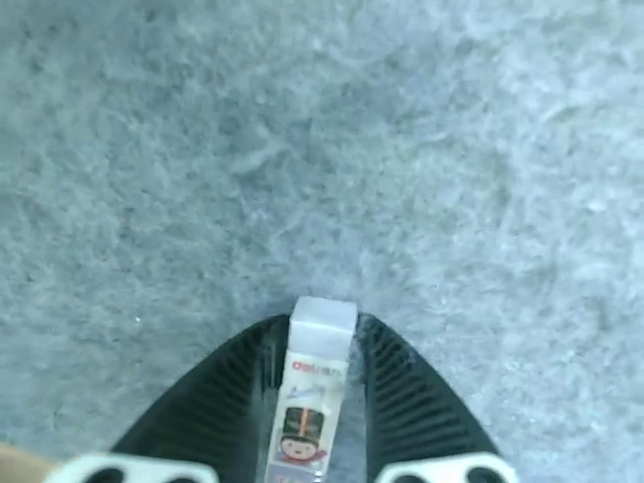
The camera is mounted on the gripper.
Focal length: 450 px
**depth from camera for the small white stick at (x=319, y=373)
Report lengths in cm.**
10.9 cm.

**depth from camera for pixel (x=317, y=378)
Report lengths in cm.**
10.9 cm.

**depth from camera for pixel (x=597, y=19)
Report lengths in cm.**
9.6 cm.

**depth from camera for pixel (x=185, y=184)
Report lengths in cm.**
11.4 cm.

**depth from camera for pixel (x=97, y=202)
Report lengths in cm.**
11.7 cm.

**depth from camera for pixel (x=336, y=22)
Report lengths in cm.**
10.0 cm.

